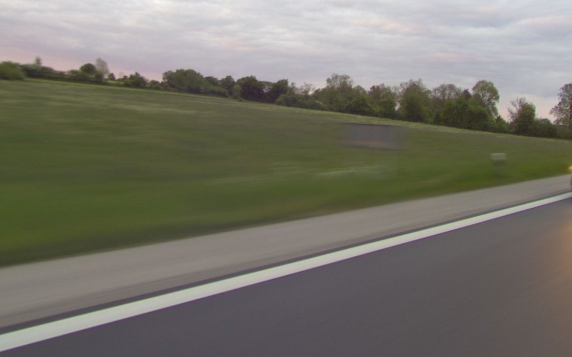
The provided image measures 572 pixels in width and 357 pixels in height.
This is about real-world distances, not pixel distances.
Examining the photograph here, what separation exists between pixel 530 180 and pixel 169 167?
40.9 ft

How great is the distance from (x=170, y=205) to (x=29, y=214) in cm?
269

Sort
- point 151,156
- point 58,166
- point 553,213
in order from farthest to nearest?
point 151,156 > point 58,166 > point 553,213

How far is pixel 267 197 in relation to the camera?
11.0 metres

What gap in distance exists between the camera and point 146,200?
983 cm

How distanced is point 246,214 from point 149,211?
5.77 ft

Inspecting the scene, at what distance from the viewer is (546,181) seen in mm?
18356

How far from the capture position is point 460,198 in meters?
12.8

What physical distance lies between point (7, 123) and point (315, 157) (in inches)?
696

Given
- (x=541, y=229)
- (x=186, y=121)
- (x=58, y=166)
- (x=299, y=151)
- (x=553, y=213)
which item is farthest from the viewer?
(x=186, y=121)

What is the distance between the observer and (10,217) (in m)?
7.07

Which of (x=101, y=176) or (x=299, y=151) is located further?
(x=299, y=151)

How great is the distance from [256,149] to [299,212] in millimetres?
17299

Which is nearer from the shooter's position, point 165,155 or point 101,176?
point 101,176

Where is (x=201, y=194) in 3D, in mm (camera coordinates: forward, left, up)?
(10523, 1776, -326)

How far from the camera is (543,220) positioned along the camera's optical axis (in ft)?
32.2

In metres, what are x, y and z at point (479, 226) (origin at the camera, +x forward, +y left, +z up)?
(9.05, -3.21, -0.75)

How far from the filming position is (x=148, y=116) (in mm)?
41992

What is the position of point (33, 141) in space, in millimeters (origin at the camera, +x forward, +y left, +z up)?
(21602, 11309, 1522)

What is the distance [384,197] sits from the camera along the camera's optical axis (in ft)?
39.5

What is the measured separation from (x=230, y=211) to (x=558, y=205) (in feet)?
23.9

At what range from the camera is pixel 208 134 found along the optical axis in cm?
3204
